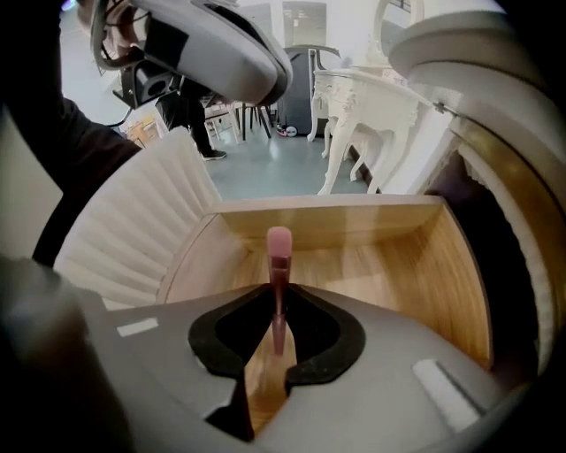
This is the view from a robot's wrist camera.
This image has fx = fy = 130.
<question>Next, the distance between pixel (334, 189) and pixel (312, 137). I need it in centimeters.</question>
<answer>~91.1 cm</answer>
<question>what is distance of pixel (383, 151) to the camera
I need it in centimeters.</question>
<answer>~72.4 cm</answer>
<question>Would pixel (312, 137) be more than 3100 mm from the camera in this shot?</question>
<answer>nope</answer>
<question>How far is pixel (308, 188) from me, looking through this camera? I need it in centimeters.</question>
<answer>~100.0 cm</answer>
